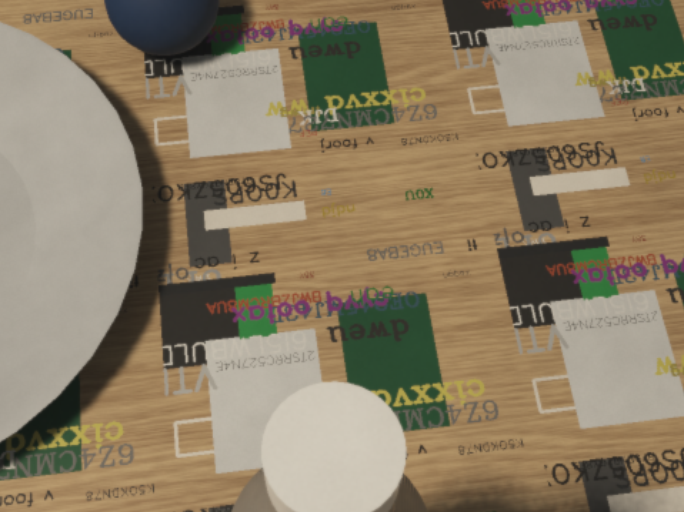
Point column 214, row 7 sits 52.2 centimetres from the camera.
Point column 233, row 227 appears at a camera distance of 50.2 centimetres.
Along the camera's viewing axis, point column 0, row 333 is 46.9 centimetres out.
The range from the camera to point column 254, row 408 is 46.1 centimetres.
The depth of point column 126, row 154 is 49.1 centimetres.
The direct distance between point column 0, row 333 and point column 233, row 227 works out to 11.6 centimetres.
